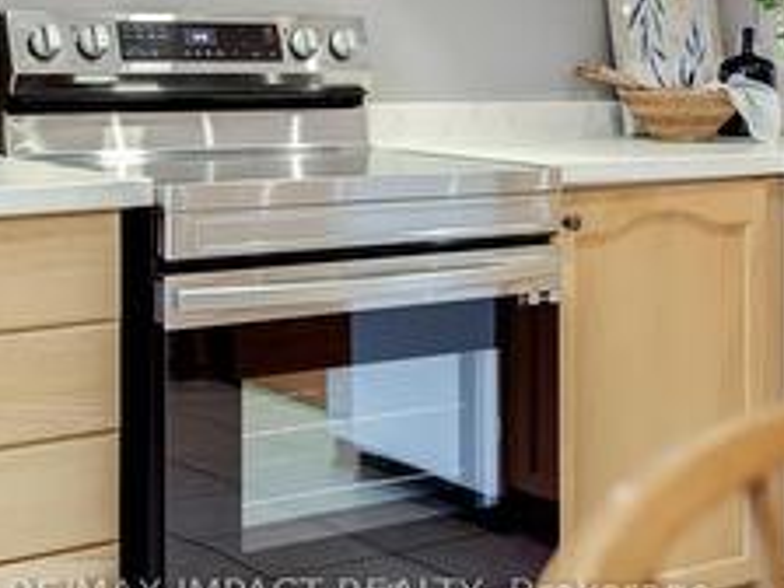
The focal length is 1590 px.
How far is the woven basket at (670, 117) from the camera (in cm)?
321.3
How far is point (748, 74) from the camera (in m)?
3.385
